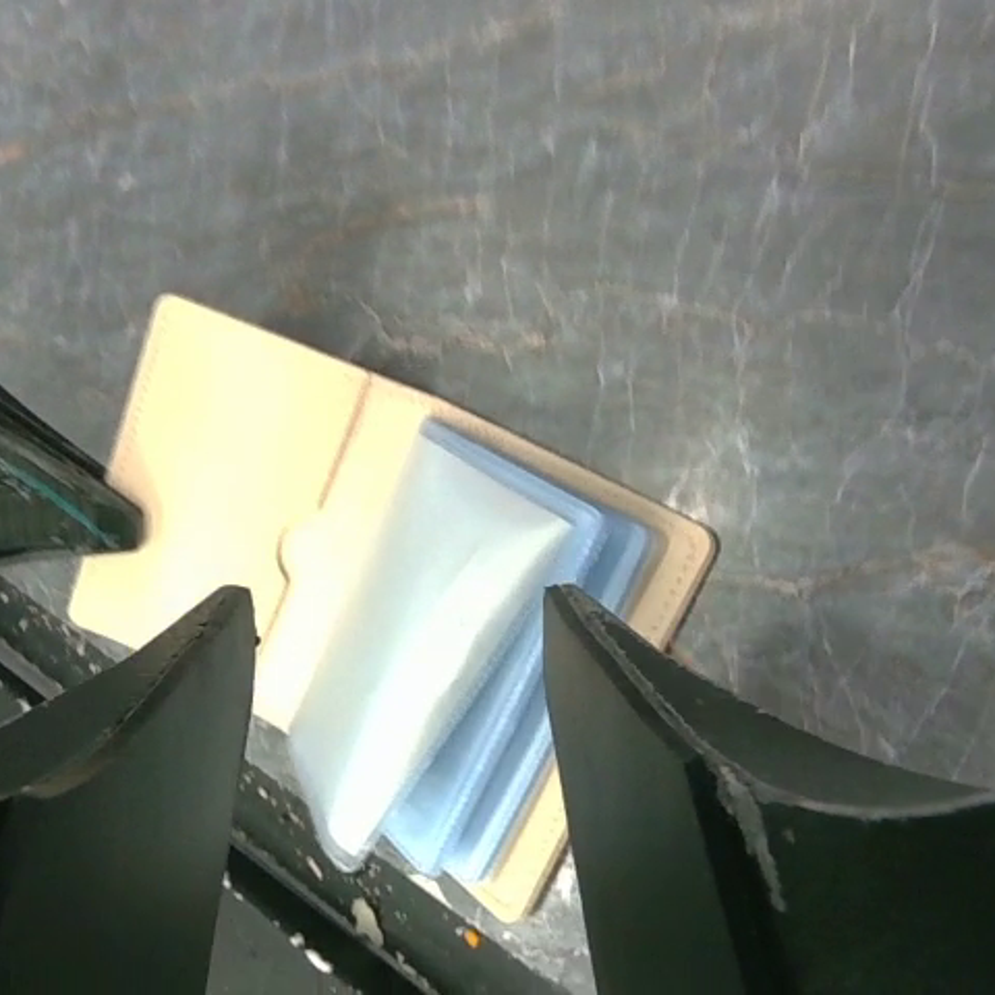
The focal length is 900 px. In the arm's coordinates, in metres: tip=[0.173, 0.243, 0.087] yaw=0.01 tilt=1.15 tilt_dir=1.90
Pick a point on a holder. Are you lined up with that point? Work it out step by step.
Holder: pixel (216, 457)
Spot straight below the gripper: (588, 616)
Gap right in the picture ~ -0.092 m
Gap up in the picture ~ 0.044 m
Picture right, in the arm's axes = (cos(yaw), sin(yaw)) = (cos(0.01), sin(0.01)) = (1.000, 0.010)
Picture up, in the arm's axes = (-sin(yaw), cos(yaw)) = (-0.010, 1.000)
Move = gap right * picture right + gap up * picture up = -0.092 * (1.000, 0.010) + 0.044 * (-0.010, 1.000) = (-0.092, 0.043) m
Goal = tip + move = (0.173, 0.243) + (-0.092, 0.043) = (0.081, 0.286) m
Distance to move = sqrt((-0.092)**2 + 0.043**2) = 0.102 m
Lined up (within 0.02 m)? 0.102 >= 0.02, so no
